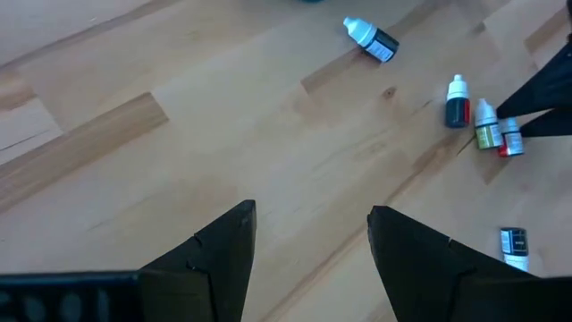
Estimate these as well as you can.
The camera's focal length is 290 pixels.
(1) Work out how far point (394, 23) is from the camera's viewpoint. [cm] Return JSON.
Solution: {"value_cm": 25.8}
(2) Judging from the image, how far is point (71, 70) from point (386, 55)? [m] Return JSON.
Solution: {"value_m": 0.220}
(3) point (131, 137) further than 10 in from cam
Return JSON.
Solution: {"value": false}
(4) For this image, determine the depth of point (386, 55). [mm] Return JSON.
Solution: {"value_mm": 233}
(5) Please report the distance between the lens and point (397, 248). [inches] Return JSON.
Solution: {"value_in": 3.3}
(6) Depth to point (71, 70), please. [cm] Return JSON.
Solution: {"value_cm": 17.1}
